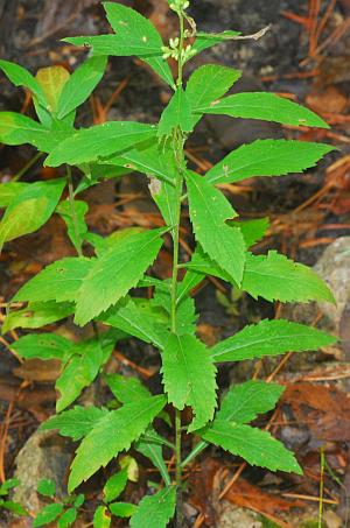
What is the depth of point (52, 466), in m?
0.946
